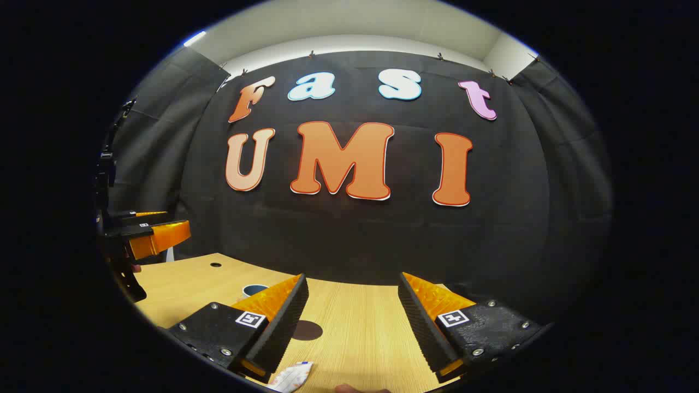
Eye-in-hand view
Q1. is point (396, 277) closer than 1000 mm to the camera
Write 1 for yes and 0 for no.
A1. 1

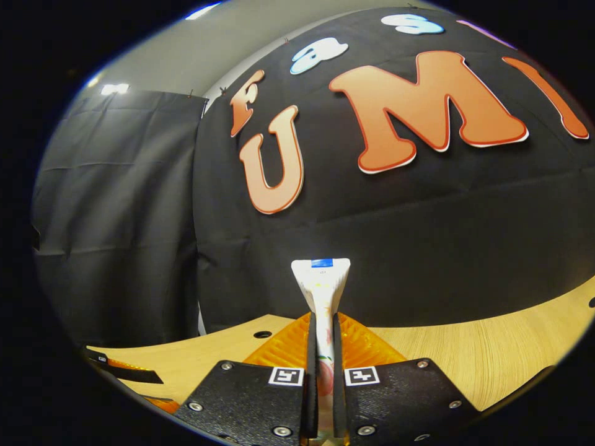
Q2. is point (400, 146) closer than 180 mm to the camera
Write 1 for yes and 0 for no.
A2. 0

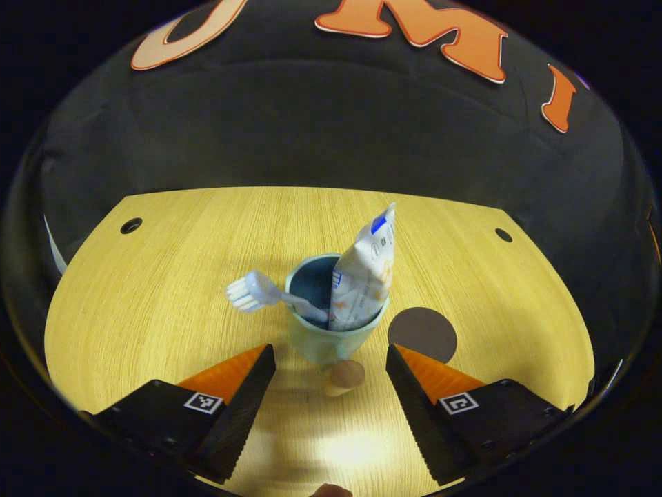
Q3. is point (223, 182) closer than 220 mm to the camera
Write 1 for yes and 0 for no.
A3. 0

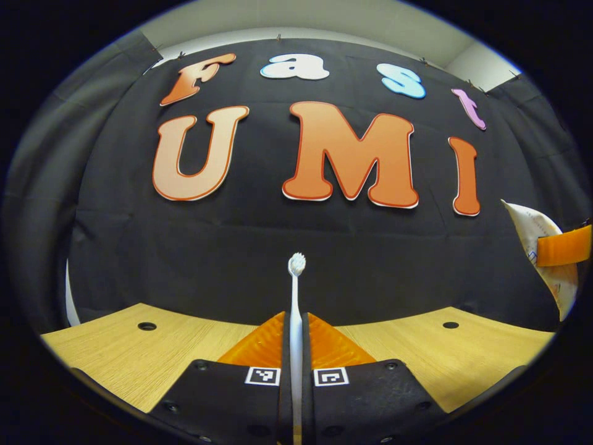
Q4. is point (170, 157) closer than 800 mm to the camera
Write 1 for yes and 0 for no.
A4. 1

